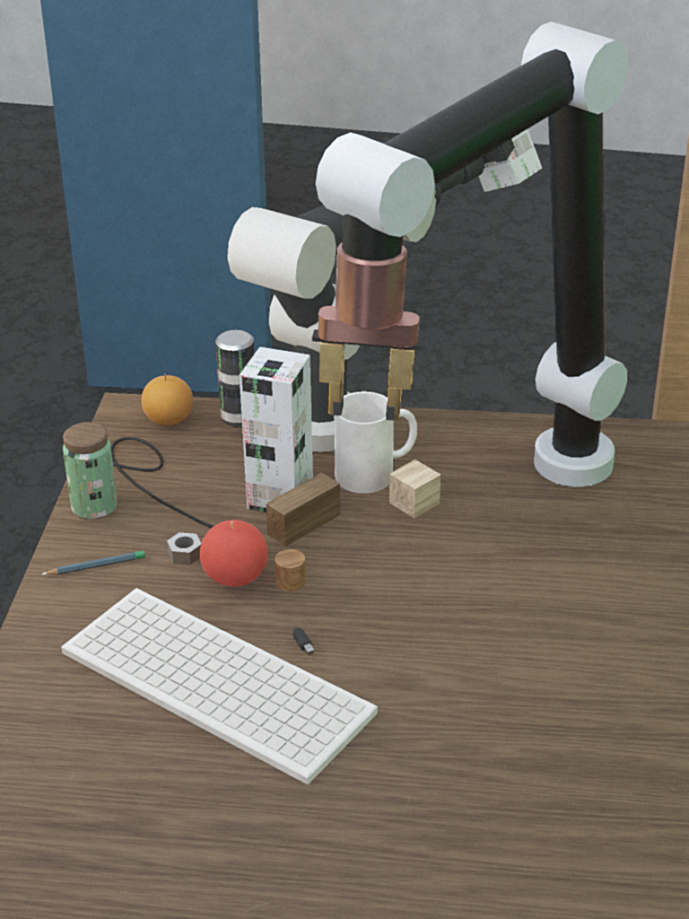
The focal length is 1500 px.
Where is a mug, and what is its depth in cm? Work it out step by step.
Pixel: (367, 442)
Edge pixels: (375, 393), (375, 491)
Span in pixels = 491 - 393 = 98 px
Actual span ~ 13.1 cm
Depth = focal length * actual span / span in pixels = 1500 * 13.1 / 98 = 200.5 cm
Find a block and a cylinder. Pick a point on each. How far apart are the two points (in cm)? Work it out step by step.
Block: at (303, 509), depth ~ 191.8 cm
Cylinder: at (290, 570), depth ~ 183.3 cm
Gap across the image ~ 7.3 cm
Depth gap = 191.8 - 183.3 = 8.5 cm
Total distance = sqrt(gap across the image**2 + depth gap**2) = sqrt(7.3**2 + 8.5**2) = 11.2 cm
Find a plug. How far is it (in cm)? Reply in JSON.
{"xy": [302, 641], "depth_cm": 175.7}
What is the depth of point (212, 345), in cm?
386.3
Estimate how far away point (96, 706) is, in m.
1.689
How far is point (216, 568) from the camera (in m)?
1.819
